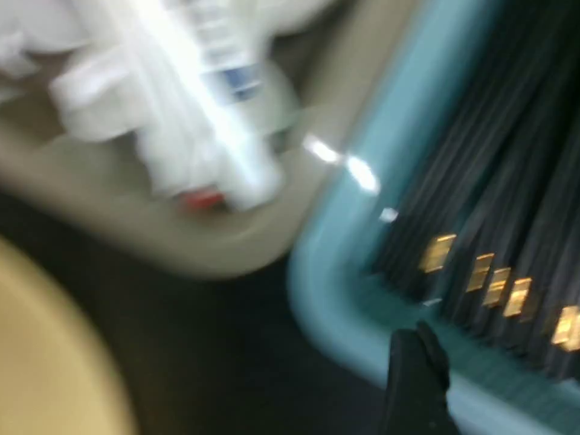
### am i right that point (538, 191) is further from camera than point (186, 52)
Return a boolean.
true

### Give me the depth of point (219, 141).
Point (219, 141) sits 21.7cm from the camera.

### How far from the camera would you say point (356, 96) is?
In camera coordinates, point (356, 96) has a depth of 19.8cm.

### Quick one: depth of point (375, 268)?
Relative to the camera, point (375, 268) sits at a depth of 27.2cm.

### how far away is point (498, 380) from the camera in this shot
In this image, the depth of point (498, 380) is roughly 23.0cm.

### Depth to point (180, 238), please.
Point (180, 238) has a depth from the camera of 19.9cm.

